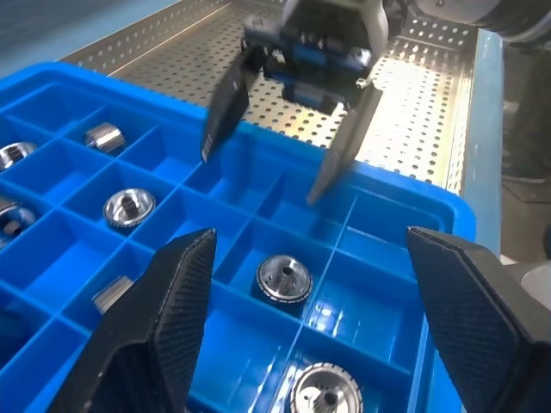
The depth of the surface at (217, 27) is 52.3 centimetres.
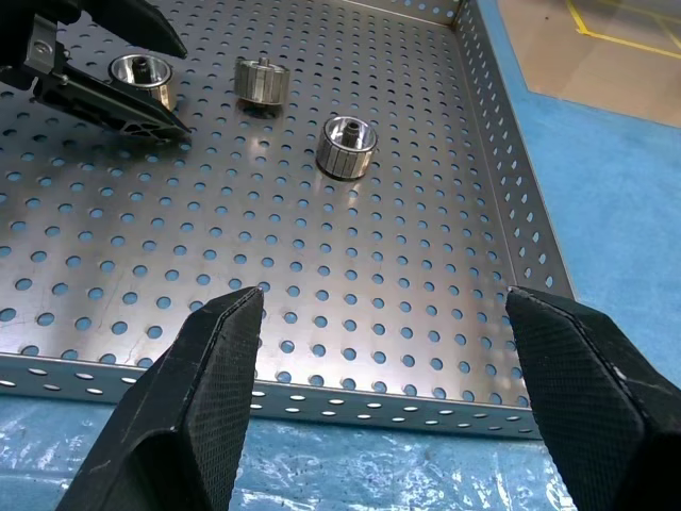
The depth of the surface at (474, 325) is 23.8 centimetres.
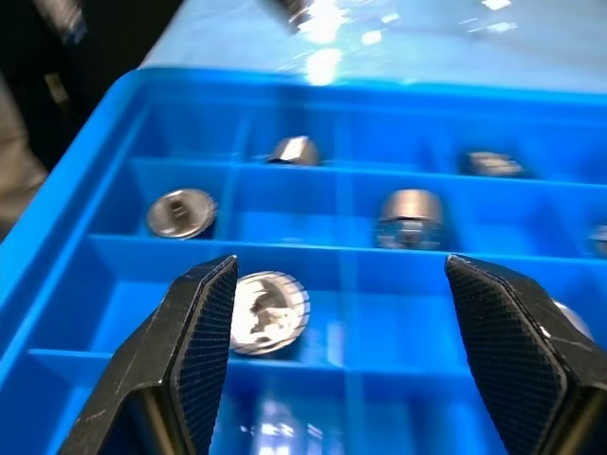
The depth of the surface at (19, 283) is 11.3 centimetres.
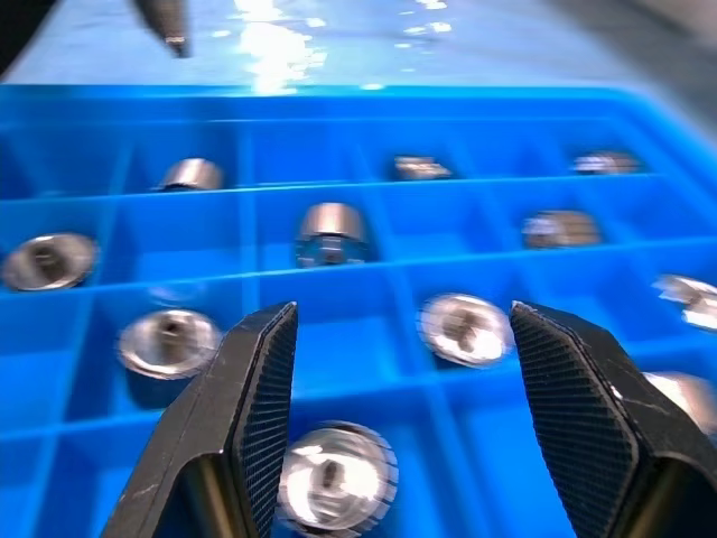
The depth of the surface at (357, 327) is 17.6 centimetres.
